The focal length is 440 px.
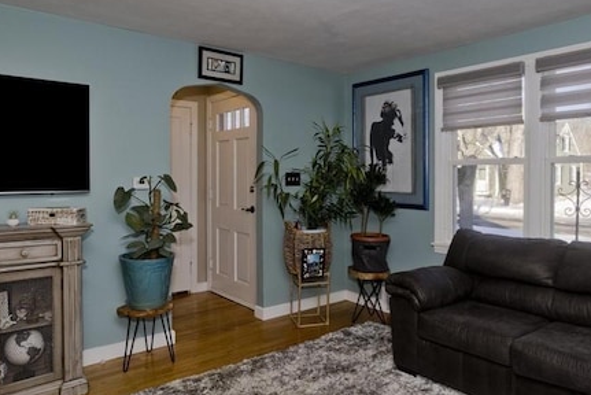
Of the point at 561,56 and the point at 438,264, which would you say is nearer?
the point at 561,56

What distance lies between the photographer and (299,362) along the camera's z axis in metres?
3.17

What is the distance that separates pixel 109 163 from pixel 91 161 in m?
0.13

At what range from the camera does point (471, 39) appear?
3.49 m

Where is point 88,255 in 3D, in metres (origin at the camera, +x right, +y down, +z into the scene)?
(-1.51, 0.42, 3.24)

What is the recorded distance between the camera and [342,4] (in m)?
2.78

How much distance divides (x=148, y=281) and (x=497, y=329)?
7.56 feet

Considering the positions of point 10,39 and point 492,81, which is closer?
point 10,39

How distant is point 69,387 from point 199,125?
10.1 ft

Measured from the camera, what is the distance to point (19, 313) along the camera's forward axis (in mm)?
2685

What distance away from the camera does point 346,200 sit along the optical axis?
13.8ft

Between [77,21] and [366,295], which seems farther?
[366,295]

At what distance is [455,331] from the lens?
2663mm

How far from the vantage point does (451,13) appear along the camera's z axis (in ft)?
9.57

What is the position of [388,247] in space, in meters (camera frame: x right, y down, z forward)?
(0.92, 0.49, 4.30)

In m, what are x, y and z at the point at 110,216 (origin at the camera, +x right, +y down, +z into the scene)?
(-1.39, 0.14, 3.31)

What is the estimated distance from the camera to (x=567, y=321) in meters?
2.66

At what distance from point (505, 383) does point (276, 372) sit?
56.6 inches

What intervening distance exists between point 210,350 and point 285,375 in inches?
30.9

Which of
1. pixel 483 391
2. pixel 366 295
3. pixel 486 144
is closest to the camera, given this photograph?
pixel 483 391

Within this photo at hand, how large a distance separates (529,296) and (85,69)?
3441 mm

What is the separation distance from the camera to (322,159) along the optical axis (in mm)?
4299

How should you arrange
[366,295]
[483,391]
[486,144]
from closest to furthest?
1. [483,391]
2. [486,144]
3. [366,295]
